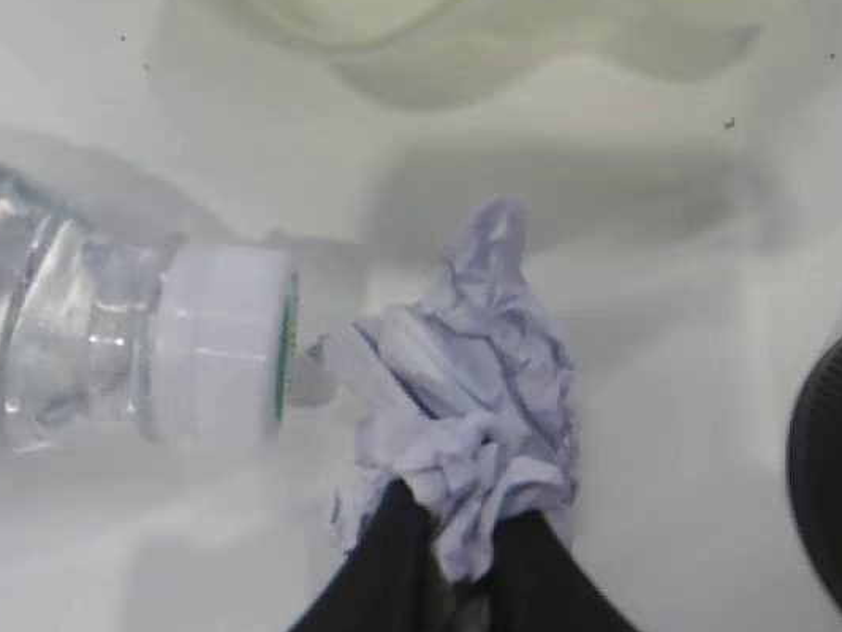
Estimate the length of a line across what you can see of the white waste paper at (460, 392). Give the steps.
True size ≈ 3.2 cm
Edges: (368, 399), (570, 384)
Size in the image = √((570 - 368)² + (399 - 384)²) = 203 px
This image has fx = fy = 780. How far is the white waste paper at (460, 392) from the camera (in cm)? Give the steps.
Depth = focal length × true size / size in the image = 780 × 3.2 / 203 = 12.3 cm
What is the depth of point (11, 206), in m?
0.117
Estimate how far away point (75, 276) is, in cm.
11.6
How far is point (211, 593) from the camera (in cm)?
14.2
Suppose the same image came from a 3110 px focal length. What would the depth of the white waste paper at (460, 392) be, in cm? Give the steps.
Depth = focal length × true size / size in the image = 3110 × 3.2 / 203 = 49.0 cm
